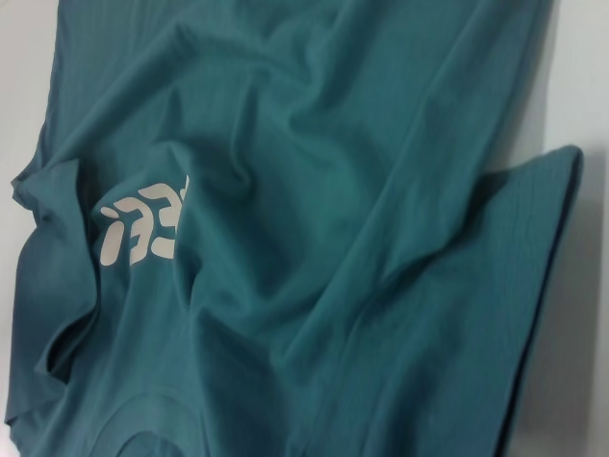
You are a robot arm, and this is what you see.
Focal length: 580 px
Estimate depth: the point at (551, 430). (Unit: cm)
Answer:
19.5 cm.
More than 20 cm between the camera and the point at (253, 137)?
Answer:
Yes.
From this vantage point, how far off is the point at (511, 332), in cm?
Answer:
20.4 cm.
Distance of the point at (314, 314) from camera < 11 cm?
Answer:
No.
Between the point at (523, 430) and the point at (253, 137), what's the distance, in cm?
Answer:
20.2 cm.
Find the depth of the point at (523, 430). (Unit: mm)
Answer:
202 mm.
